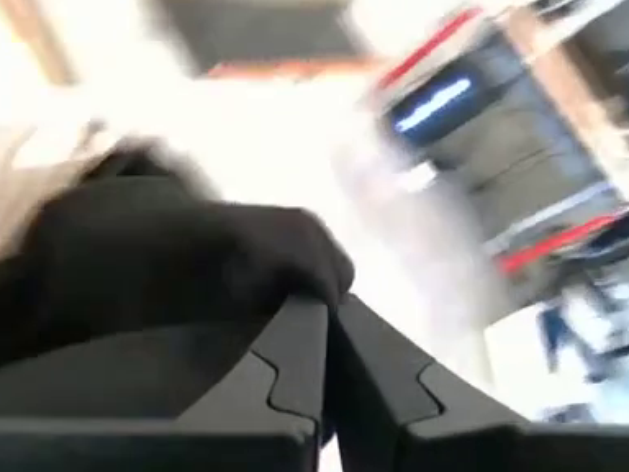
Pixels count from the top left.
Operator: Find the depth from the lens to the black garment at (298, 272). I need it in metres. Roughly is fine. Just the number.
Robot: 0.1
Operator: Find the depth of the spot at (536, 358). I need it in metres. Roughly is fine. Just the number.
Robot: 2.4
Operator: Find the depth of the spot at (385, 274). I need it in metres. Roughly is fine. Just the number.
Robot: 2.3
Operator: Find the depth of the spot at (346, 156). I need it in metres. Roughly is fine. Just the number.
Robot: 2.5
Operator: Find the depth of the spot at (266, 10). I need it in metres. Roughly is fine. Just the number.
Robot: 2.6
